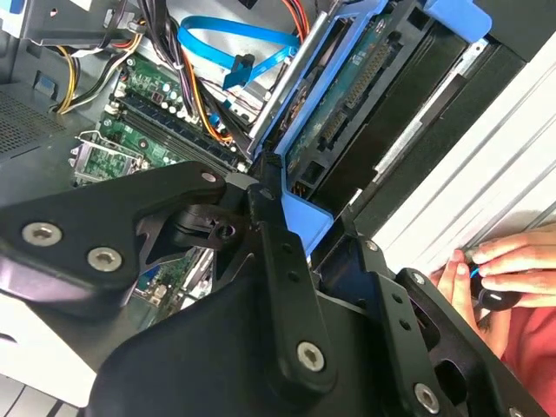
From where the camera sits, does pixel (267,309) lie nearer than pixel (308,165)? Yes or no? -> yes
From where the camera sits, does pixel (515,296) lie nearer than pixel (82,252)? Yes or no? -> no
From where the camera sits, does pixel (331,327) lie nearer than pixel (407,101)? Yes or no? -> yes
I need the actual distance from pixel (515,296) to pixel (82,252), not the on-screen one. Tell me briefly. -> The straight-line distance between pixel (515,296) and pixel (82,252) is 0.446 m.
please estimate depth for pixel (17,210)
Tell me briefly. -> Relative to the camera, pixel (17,210) sits at a depth of 0.065 m.
In three-dimensional space, how far apart are pixel (267,309) and pixel (407,101)? Tell me briefly. -> From pixel (267,309) to pixel (407,101) it is 0.095 m.
how far pixel (17,210) from pixel (308,165)
Tell me briefly. -> Taking depth into account, pixel (17,210) and pixel (308,165) are 0.100 m apart.
